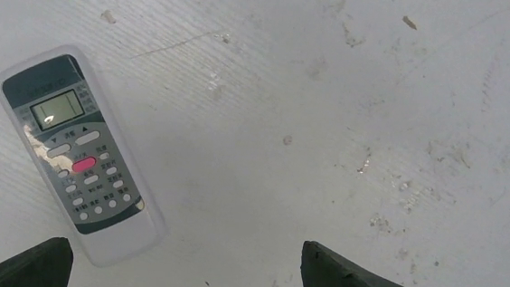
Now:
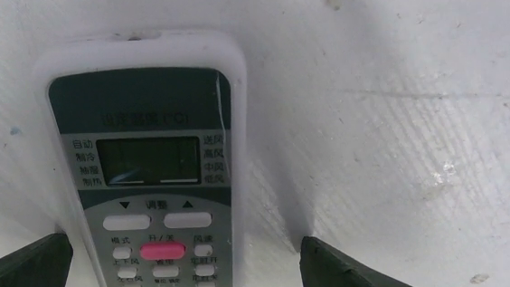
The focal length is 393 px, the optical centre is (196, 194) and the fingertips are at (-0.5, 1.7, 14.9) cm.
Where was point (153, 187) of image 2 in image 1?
[64, 124]
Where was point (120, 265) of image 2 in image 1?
[65, 185]
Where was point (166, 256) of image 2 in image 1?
[86, 166]
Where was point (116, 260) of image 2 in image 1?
[61, 180]
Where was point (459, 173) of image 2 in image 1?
[222, 77]
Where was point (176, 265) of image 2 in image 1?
[96, 174]
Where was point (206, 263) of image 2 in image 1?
[111, 166]
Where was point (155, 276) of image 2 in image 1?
[86, 185]
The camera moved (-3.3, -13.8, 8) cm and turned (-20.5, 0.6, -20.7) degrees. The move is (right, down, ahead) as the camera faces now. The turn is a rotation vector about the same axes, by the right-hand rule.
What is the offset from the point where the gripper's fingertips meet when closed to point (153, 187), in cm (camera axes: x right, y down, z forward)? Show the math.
Same point in image 1: (64, 124)
Lens distortion: small
Corrected for the turn = (64, 124) rotated by (20.5, -0.6, 20.7) degrees = (104, -90)
Parallax in y = -90 - 187 = -277 px
Pixels from centre = -90 - 194 = -284 px
Depth = (focal length × move down - pixels from centre × move ahead) / parallax = (393 × (-13.8) - (-284) × 8) / (-277) = (-5423.4 - (-2272)) / (-277) = -3151.4 / (-277) = 11.4 cm
Right of the camera = (x - centre x) × depth / focal length = (153 - 196) × 11.4 / 393 = -1.2 cm
Down from the camera = (y - centre y) × depth / focal length = (187 - 194) × 11.4 / 393 = -0.2 cm
From the fingertips = (right, down, depth) - fingertips = (-1.2, -0.2, 11.4) - (-0.5, 1.7, 14.9) = (-0.7, -1.9, -3.5) cm
If I closed now, would that point be between the fingertips? no
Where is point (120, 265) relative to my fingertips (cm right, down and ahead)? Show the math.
Same point in image 1: (65, 185)
Lens distortion: small
Corrected for the turn = (65, 185) rotated by (20.5, -0.6, 20.7) degrees = (87, -14)
Parallax in y = -14 - 265 = -279 px
Pixels from centre = -14 - 194 = -208 px
Depth = (focal length × move down - pixels from centre × move ahead) / parallax = (393 × (-13.8) - (-208) × 8) / (-279) = (-5423.4 - (-1664)) / (-279) = -3759.4 / (-279) = 13.5 cm
Right of the camera = (x - centre x) × depth / focal length = (120 - 196) × 13.5 / 393 = -2.6 cm
Down from the camera = (y - centre y) × depth / focal length = (265 - 194) × 13.5 / 393 = 2.4 cm
From the fingertips = (right, down, depth) - fingertips = (-2.6, 2.4, 13.5) - (-0.5, 1.7, 14.9) = (-2.1, 0.7, -1.4) cm
If I closed now, would that point be between the fingertips? maybe
